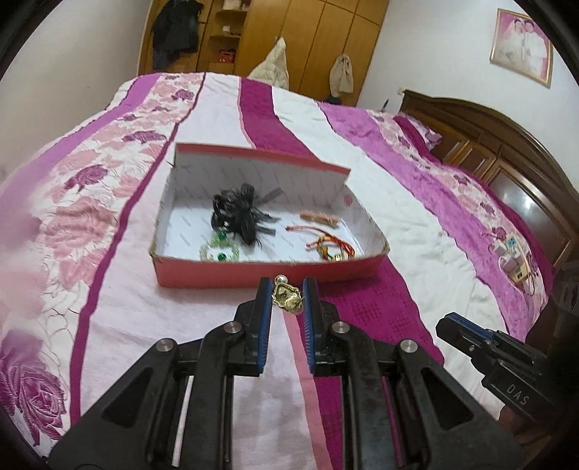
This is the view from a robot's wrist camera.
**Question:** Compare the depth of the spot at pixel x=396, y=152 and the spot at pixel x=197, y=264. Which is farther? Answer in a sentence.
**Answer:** Comparing the spot at pixel x=396, y=152 with the spot at pixel x=197, y=264, the object at greater depth is the spot at pixel x=396, y=152.

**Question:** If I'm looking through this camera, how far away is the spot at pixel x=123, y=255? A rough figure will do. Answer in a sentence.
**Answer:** The spot at pixel x=123, y=255 appears at a camera distance of 20 cm.

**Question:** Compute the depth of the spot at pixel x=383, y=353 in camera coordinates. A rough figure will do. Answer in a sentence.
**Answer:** The image puts the spot at pixel x=383, y=353 at a depth of 7 cm.

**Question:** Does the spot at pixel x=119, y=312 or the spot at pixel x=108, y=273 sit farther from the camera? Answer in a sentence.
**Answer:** Of the spot at pixel x=119, y=312 and the spot at pixel x=108, y=273, the camera is farther from the spot at pixel x=108, y=273.

